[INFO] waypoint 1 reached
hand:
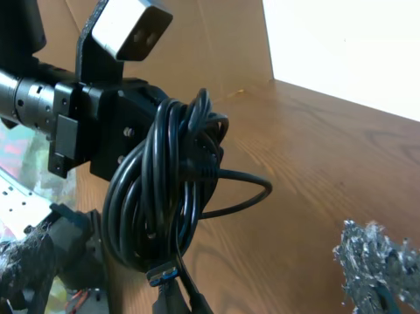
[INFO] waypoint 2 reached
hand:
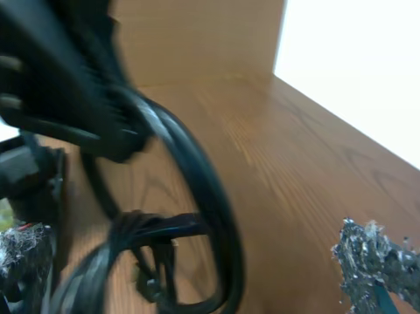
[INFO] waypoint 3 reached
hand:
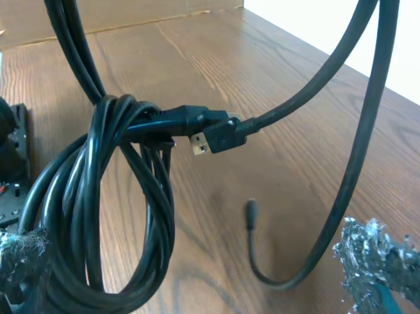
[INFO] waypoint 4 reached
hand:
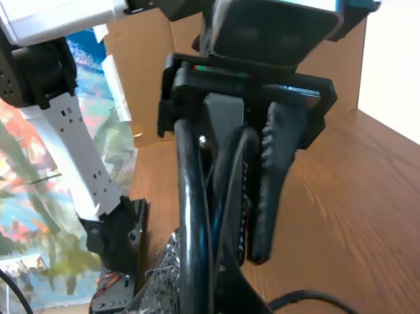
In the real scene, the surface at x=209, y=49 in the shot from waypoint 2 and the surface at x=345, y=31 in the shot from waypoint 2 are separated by forty-two centimetres, point to point.
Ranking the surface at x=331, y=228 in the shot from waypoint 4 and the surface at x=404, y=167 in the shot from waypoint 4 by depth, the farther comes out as the surface at x=404, y=167 in the shot from waypoint 4.
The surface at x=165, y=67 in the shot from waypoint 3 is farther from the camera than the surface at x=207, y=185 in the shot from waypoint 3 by twenty-six centimetres.
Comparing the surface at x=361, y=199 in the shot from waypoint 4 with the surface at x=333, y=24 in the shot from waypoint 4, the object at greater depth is the surface at x=361, y=199 in the shot from waypoint 4.
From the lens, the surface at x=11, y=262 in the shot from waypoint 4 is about one hundred thirty-three centimetres away.
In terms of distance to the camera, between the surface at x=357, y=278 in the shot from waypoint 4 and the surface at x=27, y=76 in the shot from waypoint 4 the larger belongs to the surface at x=357, y=278 in the shot from waypoint 4.
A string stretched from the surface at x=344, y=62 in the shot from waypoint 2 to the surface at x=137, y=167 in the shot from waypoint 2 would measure sixty-three centimetres.
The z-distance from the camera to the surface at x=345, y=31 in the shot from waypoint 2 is seventy-eight centimetres.
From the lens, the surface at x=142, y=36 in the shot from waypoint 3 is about eighty-five centimetres away.
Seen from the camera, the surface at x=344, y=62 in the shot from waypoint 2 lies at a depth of eighty centimetres.
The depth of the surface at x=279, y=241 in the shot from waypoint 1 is forty-nine centimetres.
